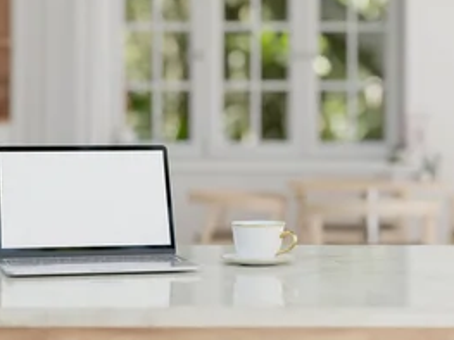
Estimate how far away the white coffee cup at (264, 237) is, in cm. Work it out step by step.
Opposite edges: (233, 239), (297, 239)
Physical size: about 13.4 cm
Size in pixels = 297 - 233 = 64 px
Focal length: about 1640 px
Depth = focal length * physical size / size in pixels = 1640 * 13.4 / 64 = 343.4 cm
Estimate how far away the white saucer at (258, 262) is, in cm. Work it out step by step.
Opposite edges: (222, 259), (293, 260)
Physical size: about 14.7 cm
Size in pixels = sqrt((293 - 222)^2 + (260 - 259)^2) = 71 px
Depth = focal length * physical size / size in pixels = 1640 * 14.7 / 71 = 339.5 cm
